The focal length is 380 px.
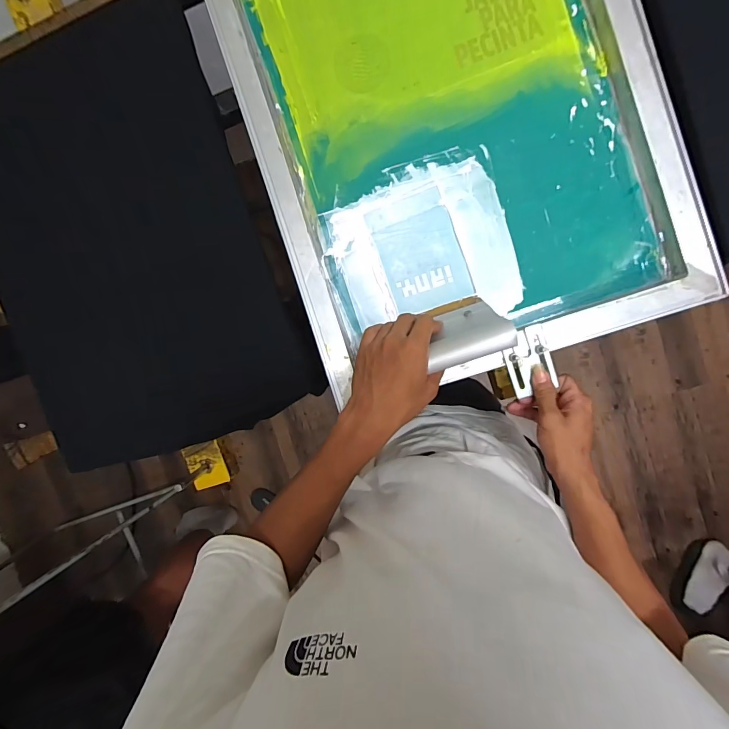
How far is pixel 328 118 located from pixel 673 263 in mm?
460

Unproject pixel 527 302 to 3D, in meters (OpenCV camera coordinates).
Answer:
(0.205, -0.078, 0.475)

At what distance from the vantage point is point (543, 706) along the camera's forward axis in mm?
174

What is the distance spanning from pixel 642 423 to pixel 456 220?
1.252 metres

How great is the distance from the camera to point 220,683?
0.230 meters

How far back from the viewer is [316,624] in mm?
226

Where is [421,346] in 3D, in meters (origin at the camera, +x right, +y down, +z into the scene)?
(0.055, -0.017, 0.360)

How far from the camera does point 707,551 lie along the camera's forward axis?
129.9 cm

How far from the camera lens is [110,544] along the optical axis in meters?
1.423

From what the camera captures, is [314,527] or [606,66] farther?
[606,66]

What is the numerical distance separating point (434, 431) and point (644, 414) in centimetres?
116.4

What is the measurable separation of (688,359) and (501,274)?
123.2 centimetres

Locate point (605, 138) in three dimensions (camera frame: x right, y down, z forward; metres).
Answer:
(0.289, -0.271, 0.453)

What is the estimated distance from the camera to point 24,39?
53.5 cm

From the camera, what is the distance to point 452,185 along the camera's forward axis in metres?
0.475

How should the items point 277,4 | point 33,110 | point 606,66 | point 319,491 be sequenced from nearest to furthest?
point 319,491, point 606,66, point 277,4, point 33,110

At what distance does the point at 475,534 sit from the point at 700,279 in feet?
1.286

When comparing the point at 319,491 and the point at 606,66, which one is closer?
the point at 319,491

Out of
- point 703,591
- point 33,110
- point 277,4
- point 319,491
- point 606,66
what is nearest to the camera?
point 319,491

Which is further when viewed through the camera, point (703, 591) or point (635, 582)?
point (703, 591)

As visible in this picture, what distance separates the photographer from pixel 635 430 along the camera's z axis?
131.4 cm

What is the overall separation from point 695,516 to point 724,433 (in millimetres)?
308

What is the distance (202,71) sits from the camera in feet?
1.801
